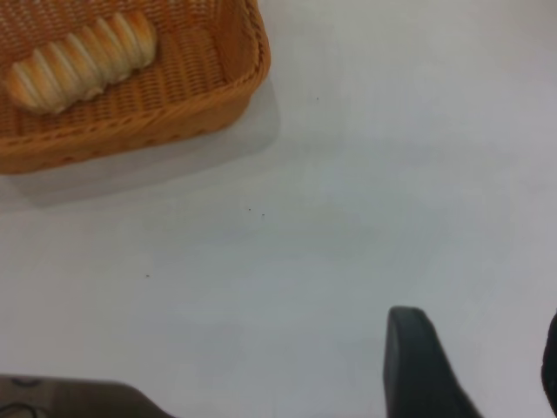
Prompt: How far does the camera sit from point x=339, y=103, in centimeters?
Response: 50.7 cm

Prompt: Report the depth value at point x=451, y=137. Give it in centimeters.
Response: 48.8 cm

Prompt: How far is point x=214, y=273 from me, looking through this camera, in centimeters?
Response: 43.5 cm

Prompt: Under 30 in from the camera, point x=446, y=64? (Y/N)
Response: Y

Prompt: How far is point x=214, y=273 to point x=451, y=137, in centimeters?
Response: 24.8 cm

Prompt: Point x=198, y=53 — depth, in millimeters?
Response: 524 mm

